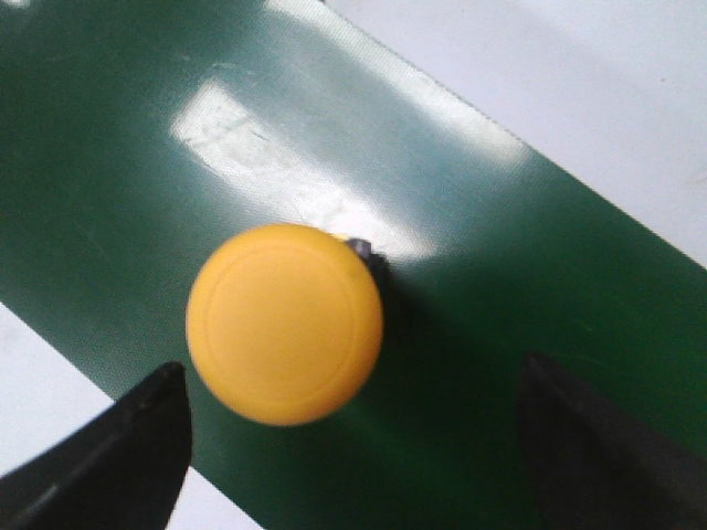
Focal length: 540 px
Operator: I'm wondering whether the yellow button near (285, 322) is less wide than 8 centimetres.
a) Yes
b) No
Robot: a
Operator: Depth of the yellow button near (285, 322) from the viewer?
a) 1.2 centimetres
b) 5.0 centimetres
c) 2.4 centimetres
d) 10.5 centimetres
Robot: d
